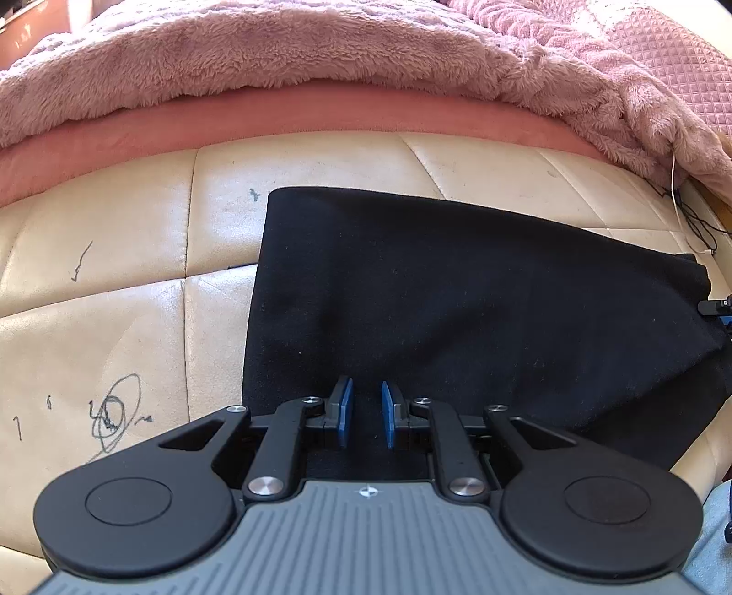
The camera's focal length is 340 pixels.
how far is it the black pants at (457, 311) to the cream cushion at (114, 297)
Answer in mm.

213 millimetres.

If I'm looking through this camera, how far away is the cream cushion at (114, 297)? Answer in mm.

176 millimetres.

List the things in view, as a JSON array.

["black folded cloth", "cream padded surface", "pink fluffy blanket", "gripper", "cable"]

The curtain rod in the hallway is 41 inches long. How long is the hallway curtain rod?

41 inches

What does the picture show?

A gripper faces a folded black cloth on a cream padded surface with pen scribbles, with a fluffy pink blanket behind it.

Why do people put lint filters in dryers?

They catch loose fibers so the fluff doesn't clog the vent and become a fire risk.

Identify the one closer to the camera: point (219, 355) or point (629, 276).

Point (219, 355).

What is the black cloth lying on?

The black cloth is lying on a cream padded surface.

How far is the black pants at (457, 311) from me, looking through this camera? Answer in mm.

184 millimetres.

